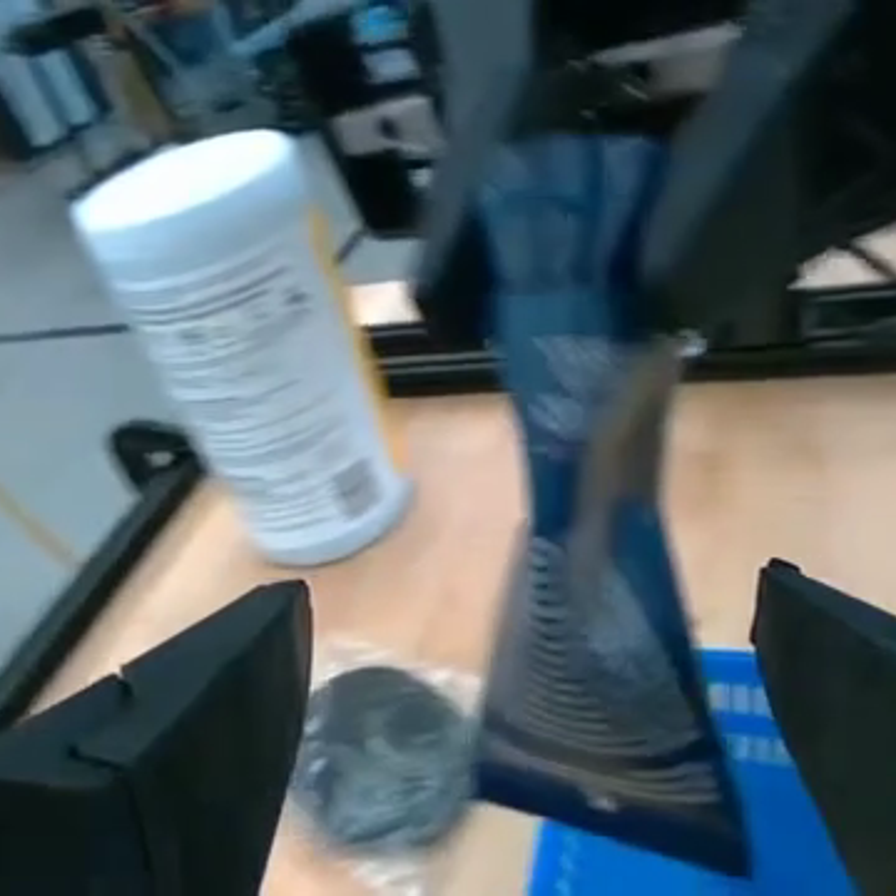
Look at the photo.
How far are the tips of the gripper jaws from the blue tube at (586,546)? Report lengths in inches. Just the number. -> 0.5
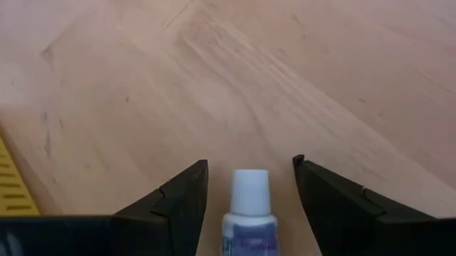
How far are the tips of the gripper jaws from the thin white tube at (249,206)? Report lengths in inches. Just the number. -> 1.1
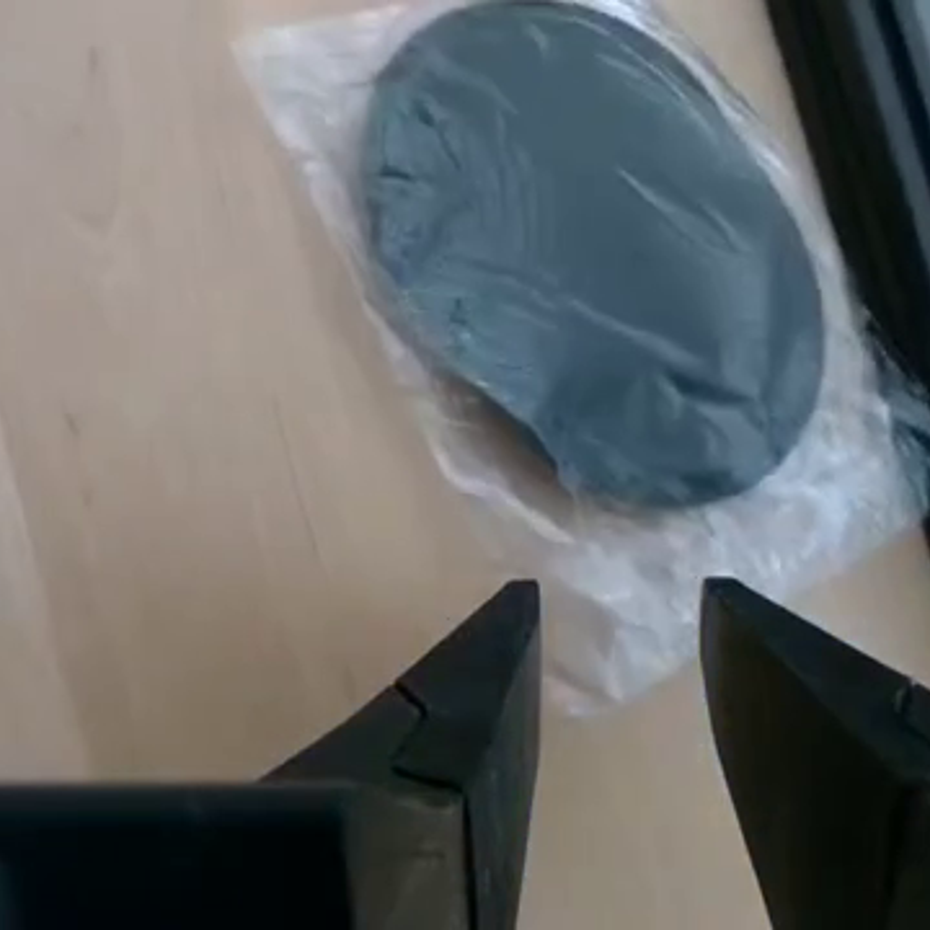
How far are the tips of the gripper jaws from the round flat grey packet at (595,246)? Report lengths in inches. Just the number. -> 2.6
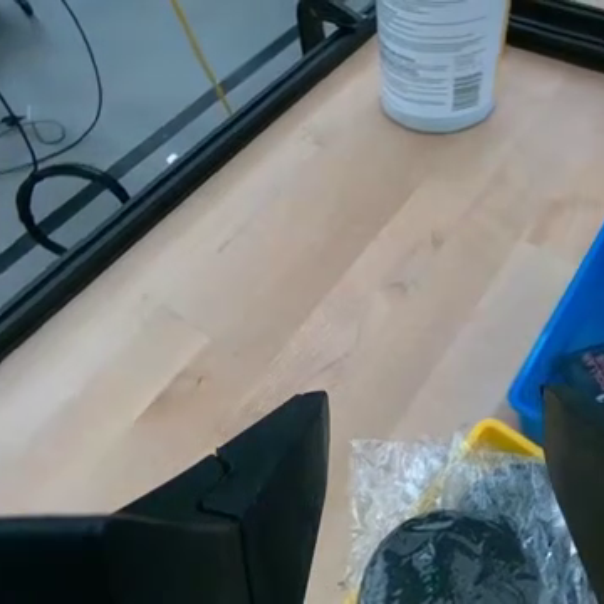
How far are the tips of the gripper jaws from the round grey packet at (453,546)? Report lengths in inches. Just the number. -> 5.2
